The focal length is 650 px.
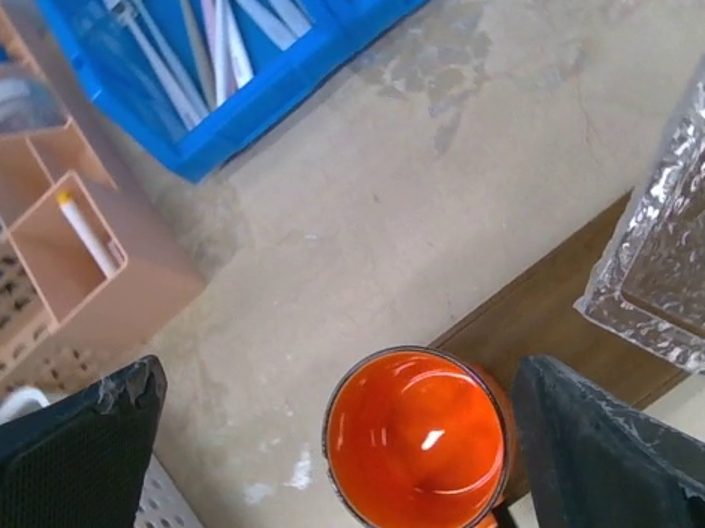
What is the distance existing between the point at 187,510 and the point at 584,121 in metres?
0.371

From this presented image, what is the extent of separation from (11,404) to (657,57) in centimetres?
46.6

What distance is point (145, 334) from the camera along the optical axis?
0.480 metres

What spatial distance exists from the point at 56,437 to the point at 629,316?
0.187 m

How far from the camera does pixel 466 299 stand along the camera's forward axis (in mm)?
413

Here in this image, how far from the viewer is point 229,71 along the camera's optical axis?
493 millimetres

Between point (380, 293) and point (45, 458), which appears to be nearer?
point (45, 458)

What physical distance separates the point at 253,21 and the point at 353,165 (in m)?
0.151

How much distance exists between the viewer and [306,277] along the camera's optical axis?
455 millimetres

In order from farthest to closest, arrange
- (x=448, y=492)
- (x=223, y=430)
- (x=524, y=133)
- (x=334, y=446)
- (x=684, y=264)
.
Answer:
1. (x=223, y=430)
2. (x=524, y=133)
3. (x=448, y=492)
4. (x=334, y=446)
5. (x=684, y=264)

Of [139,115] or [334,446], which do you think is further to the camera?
[139,115]

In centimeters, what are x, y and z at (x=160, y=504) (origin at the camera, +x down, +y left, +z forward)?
(15.5, 12.3, 41.9)

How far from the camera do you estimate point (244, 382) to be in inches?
17.90

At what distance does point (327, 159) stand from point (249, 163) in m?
0.063

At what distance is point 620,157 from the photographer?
1.305 ft

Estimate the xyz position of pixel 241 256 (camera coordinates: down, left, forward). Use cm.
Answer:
(-0.5, 8.0, 47.5)

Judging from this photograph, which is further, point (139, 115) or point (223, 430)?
point (223, 430)

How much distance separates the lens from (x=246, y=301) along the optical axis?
1.532 ft

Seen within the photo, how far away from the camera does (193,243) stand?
49.2 centimetres

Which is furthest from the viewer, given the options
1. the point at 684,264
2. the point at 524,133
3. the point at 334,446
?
the point at 524,133

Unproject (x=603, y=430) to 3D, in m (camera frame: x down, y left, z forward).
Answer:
(0.027, -0.041, 0.102)

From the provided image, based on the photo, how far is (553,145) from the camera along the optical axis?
0.414m

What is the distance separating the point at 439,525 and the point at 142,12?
1.521 feet
